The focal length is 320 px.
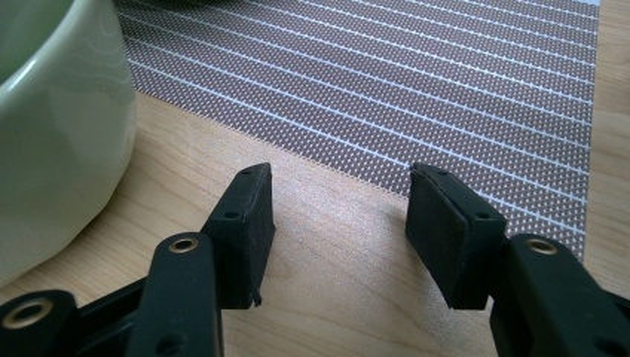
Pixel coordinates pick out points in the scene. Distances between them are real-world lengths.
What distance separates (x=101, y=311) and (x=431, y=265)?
72 mm

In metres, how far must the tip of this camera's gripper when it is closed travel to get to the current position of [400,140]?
0.036

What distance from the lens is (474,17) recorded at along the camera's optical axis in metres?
0.165

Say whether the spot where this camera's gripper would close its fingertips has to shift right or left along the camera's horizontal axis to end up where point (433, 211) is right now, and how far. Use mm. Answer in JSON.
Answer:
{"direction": "right", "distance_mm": 21}

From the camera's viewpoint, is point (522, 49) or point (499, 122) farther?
point (522, 49)

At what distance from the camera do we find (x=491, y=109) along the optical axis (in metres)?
0.134

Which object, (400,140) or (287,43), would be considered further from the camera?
(287,43)

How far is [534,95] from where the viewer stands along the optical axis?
0.138m

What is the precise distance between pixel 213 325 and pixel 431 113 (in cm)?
11.7

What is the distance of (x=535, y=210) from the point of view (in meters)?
0.112

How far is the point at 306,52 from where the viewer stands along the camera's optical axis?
0.498ft

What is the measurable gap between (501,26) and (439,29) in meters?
0.032

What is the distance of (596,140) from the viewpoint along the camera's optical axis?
0.414 ft

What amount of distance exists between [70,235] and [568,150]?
0.575ft

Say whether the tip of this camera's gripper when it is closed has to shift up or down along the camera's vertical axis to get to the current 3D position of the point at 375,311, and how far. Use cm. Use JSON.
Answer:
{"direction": "down", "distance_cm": 3.3}

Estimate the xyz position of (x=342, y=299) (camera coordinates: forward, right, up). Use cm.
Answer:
(9.8, 0.9, -3.7)

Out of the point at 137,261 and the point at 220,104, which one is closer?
the point at 137,261

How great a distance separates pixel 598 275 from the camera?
0.331 feet

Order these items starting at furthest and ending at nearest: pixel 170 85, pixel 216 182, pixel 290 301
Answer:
pixel 170 85 > pixel 216 182 > pixel 290 301

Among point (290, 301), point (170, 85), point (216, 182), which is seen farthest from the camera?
point (170, 85)

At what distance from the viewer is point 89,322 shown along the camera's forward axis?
0.192 ft

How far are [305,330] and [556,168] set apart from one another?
0.355 ft

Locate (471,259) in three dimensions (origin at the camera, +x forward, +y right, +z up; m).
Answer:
(0.068, 0.033, -0.017)

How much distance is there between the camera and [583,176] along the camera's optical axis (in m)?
0.118

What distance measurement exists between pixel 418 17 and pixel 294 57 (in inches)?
2.73

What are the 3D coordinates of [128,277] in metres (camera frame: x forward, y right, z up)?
(0.102, -0.059, -0.031)

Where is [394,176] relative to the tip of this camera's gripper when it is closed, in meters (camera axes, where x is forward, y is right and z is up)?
(0.007, 0.021, 0.007)
